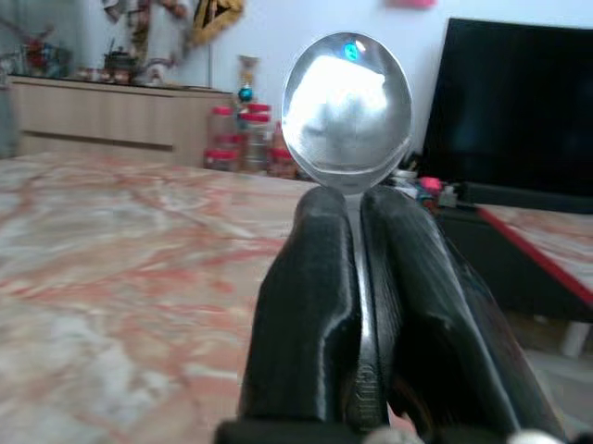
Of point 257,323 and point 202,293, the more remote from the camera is point 202,293.
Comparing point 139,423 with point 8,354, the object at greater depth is point 8,354.
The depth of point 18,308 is 31.4 cm.
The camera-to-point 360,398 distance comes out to 6.2 cm.
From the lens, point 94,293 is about 35.0 cm away.
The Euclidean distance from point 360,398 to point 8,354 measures 30.1 cm.
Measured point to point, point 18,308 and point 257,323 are 34.6 cm apart.
